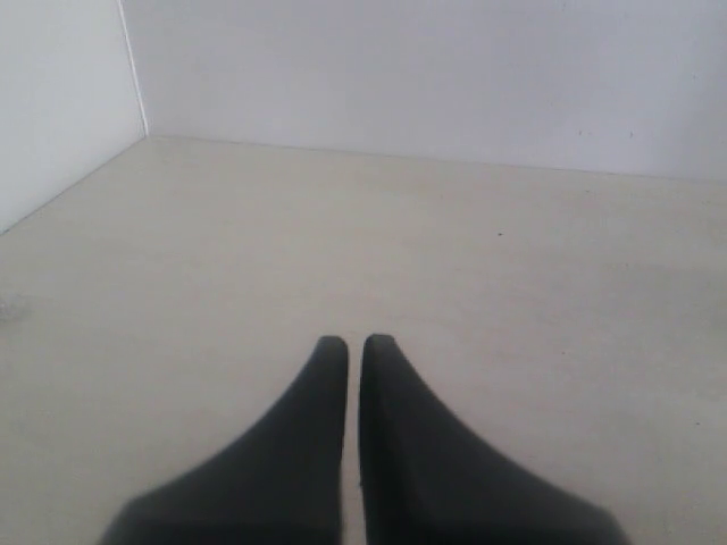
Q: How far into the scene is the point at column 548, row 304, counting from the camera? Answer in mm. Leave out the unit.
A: 444
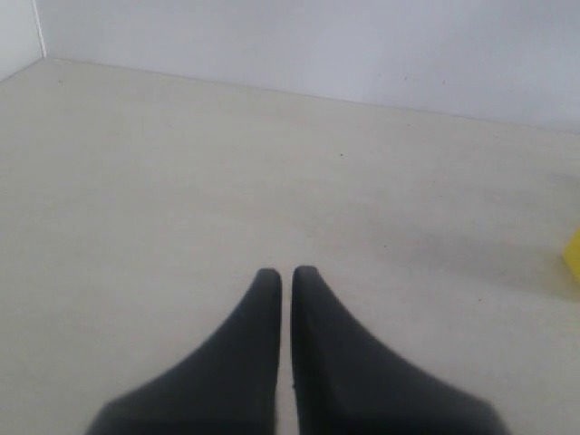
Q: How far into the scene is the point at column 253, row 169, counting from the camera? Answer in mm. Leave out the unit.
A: 504
